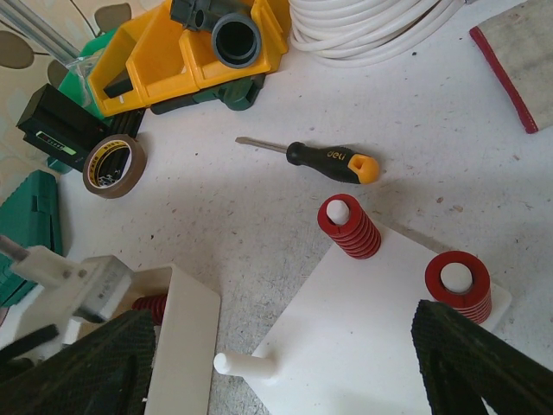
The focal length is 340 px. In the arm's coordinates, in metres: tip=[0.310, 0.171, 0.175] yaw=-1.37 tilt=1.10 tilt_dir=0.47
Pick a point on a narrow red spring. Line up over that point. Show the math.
Narrow red spring: at (358, 237)
Where the gripper would land: (397, 377)
Gap right in the picture: about -0.001 m
Gap up in the picture: about 0.081 m
Picture right, in the arm's axes = (cos(yaw), sin(yaw)) = (cos(-1.37), sin(-1.37)) = (0.199, -0.980)
Picture up, in the arm's axes = (-sin(yaw), cos(yaw)) = (0.980, 0.199)
Move = gap right * picture right + gap up * picture up = -0.001 * (0.199, -0.980) + 0.081 * (0.980, 0.199) = (0.079, 0.017) m
Goal = tip + move = (0.310, 0.171) + (0.079, 0.017) = (0.389, 0.188) m
Distance to move = sqrt(0.079^2 + 0.017^2) = 0.081 m
Lined up already (within 0.02 m)? 0.081 >= 0.02, so no
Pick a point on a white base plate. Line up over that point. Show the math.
White base plate: at (339, 343)
Where the gripper would land: (397, 377)
Gap right in the picture: about -0.038 m
Gap up in the picture: about 0.024 m
Picture right, in the arm's axes = (cos(yaw), sin(yaw)) = (cos(-1.37), sin(-1.37)) = (0.199, -0.980)
Picture up, in the arm's axes = (-sin(yaw), cos(yaw)) = (0.980, 0.199)
Move = gap right * picture right + gap up * picture up = -0.038 * (0.199, -0.980) + 0.024 * (0.980, 0.199) = (0.016, 0.042) m
Goal = tip + move = (0.310, 0.171) + (0.016, 0.042) = (0.326, 0.213) m
Distance to move = sqrt(0.016^2 + 0.042^2) = 0.045 m
Lined up already (within 0.02 m)? 0.045 >= 0.02, so no
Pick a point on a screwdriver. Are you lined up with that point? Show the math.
Screwdriver: at (342, 164)
Where the gripper would land: (397, 377)
Gap right in the picture: about -0.011 m
Gap up in the picture: about 0.162 m
Picture right, in the arm's axes = (cos(yaw), sin(yaw)) = (cos(-1.37), sin(-1.37)) = (0.199, -0.980)
Picture up, in the arm's axes = (-sin(yaw), cos(yaw)) = (0.980, 0.199)
Move = gap right * picture right + gap up * picture up = -0.011 * (0.199, -0.980) + 0.162 * (0.980, 0.199) = (0.157, 0.043) m
Goal = tip + move = (0.310, 0.171) + (0.157, 0.043) = (0.467, 0.214) m
Distance to move = sqrt(0.157^2 + 0.043^2) = 0.163 m
Lined up (within 0.02 m)? 0.163 >= 0.02, so no
